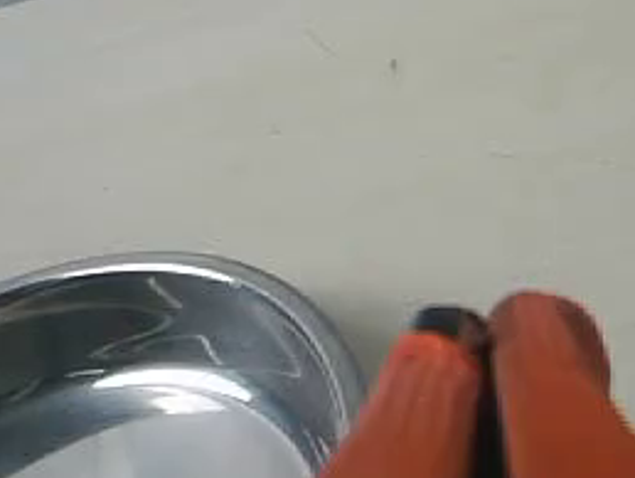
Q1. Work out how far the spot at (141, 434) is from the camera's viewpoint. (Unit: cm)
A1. 40.9 centimetres

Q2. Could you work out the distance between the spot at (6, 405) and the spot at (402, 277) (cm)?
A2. 13.6 centimetres

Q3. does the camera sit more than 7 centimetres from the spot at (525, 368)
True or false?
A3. True

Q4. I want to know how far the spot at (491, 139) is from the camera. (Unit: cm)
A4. 45.3 centimetres

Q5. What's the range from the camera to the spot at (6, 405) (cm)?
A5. 43.3 centimetres

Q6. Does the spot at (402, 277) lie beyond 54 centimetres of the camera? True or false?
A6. False

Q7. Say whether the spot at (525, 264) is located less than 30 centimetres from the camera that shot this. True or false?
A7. False

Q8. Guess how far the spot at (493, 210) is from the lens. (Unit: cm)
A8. 42.2 centimetres

